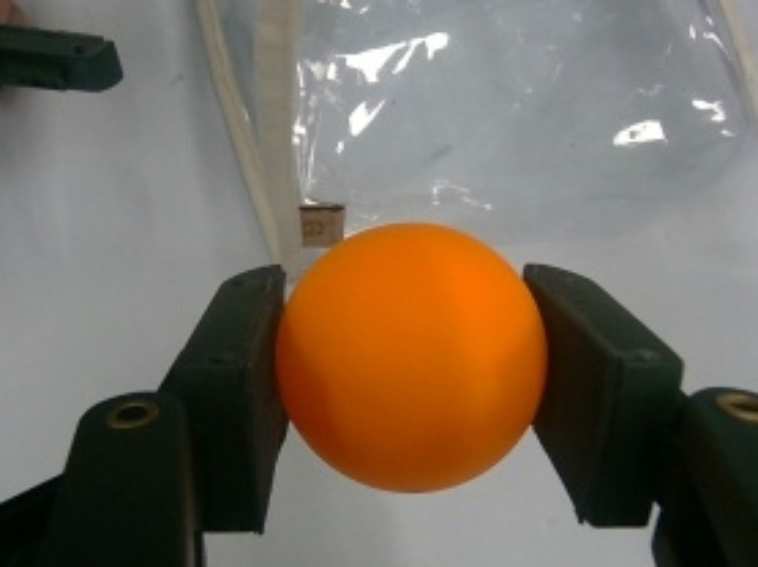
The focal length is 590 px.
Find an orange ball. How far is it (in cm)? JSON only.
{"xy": [413, 344], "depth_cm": 8.6}
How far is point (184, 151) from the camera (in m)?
0.291
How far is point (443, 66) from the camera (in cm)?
29.0
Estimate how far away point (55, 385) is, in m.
0.272
